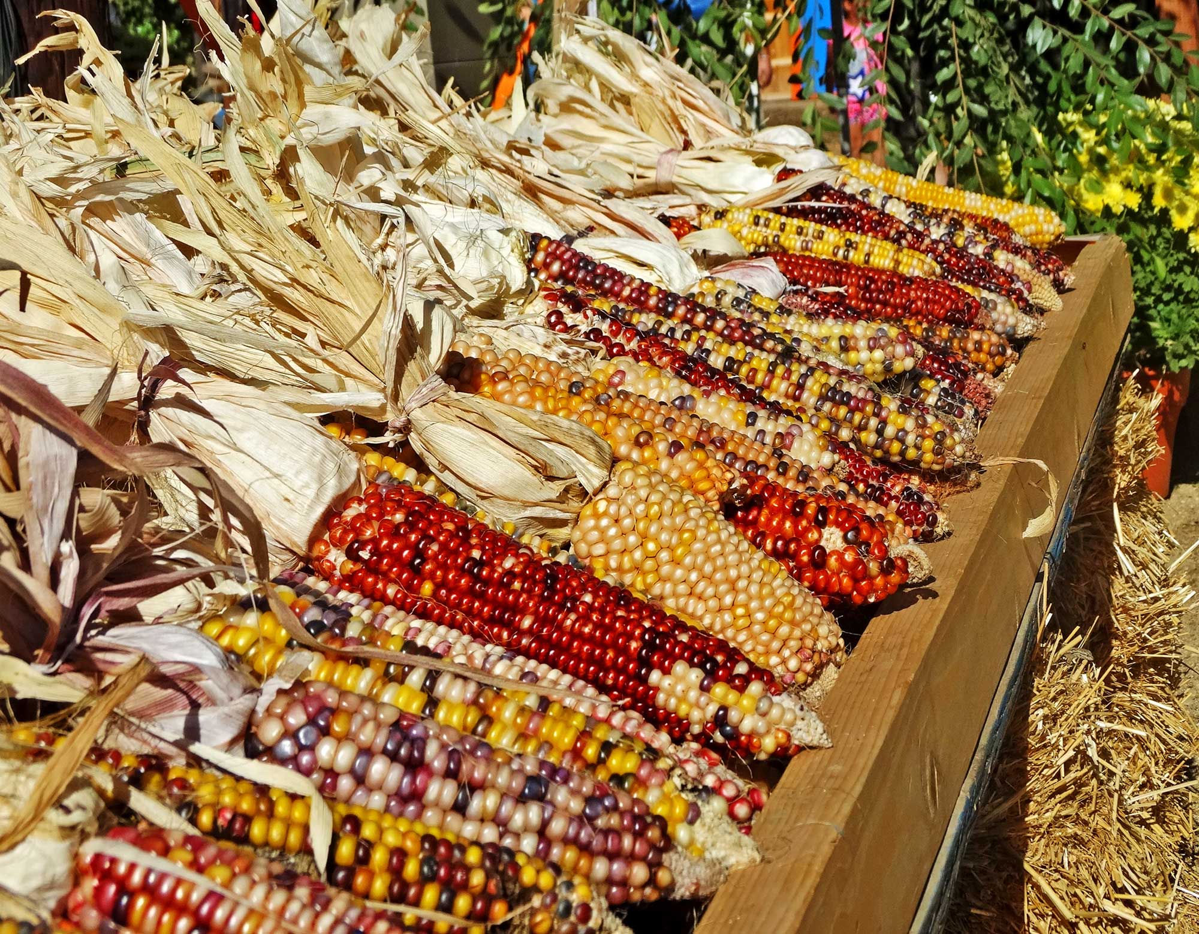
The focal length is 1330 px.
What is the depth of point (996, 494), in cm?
61.0
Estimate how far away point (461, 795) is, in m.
0.469
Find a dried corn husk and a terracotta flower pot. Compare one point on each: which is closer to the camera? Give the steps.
Dried corn husk: at (259, 452), depth ≈ 53.8 cm
Terracotta flower pot: at (1165, 423), depth ≈ 101.4 cm
Comparison: 53.8 < 101.4
Closer: dried corn husk
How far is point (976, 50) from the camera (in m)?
0.955
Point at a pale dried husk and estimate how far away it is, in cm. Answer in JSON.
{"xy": [648, 122], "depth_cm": 88.6}
